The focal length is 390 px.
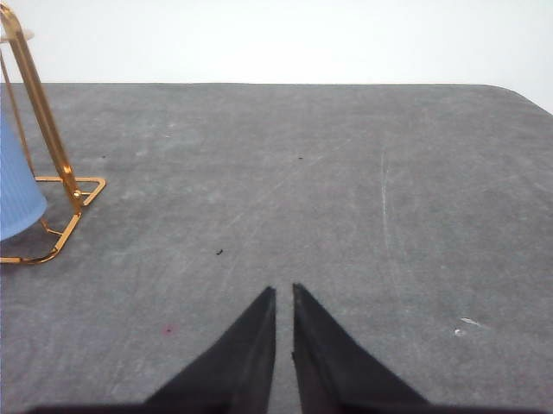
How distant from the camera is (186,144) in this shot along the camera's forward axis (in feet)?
1.551

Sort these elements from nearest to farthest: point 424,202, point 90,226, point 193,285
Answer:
point 193,285 < point 90,226 < point 424,202

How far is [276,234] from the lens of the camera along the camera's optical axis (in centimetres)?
33.0

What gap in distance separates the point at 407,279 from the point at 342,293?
0.168 ft

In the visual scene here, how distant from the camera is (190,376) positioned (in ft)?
0.246

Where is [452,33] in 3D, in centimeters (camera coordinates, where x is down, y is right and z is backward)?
(-27.8, 27.1, -63.2)

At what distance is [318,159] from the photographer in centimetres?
44.3

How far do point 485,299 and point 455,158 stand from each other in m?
0.223

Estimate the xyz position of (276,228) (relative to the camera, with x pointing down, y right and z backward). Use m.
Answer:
(0.020, -0.006, -0.336)

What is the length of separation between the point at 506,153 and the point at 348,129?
18.8 centimetres

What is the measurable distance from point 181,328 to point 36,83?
0.205m

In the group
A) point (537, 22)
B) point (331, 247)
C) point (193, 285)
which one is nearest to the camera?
point (193, 285)

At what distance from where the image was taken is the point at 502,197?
37.9 cm

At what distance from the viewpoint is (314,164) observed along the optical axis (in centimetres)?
43.5

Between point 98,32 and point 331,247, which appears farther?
point 98,32

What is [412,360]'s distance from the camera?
9.10 inches

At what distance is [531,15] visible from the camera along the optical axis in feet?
2.020

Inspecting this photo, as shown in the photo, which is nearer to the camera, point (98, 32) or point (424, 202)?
point (424, 202)

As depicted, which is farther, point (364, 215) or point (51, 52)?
point (51, 52)

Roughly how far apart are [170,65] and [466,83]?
505mm

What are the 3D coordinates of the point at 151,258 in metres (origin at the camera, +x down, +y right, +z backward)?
(0.041, -0.103, -0.304)

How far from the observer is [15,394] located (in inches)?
8.30

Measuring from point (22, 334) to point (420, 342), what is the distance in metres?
0.247
